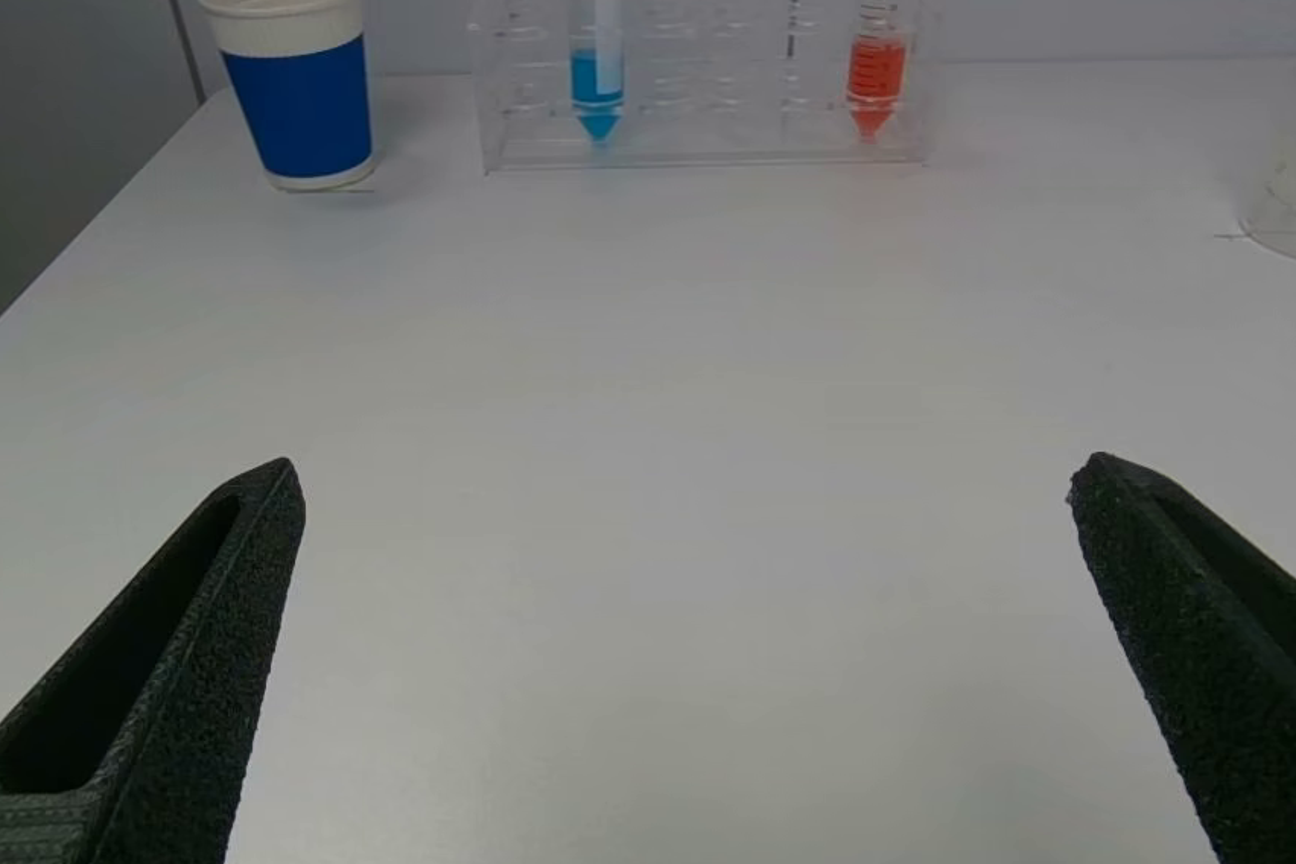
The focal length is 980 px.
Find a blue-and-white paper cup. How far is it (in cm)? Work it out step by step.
Location: (288, 25)
Edge pixels: (235, 85), (365, 75)
Apparent span = √((365 − 235)² + (85 − 75)²) = 130 px
True span ≈ 6.3 cm
Depth = focal length × true span ÷ apparent span = 980 × 6.3 ÷ 130 = 47.5 cm
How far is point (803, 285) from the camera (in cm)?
42.4
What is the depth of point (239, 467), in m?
0.344
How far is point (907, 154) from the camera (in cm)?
52.8
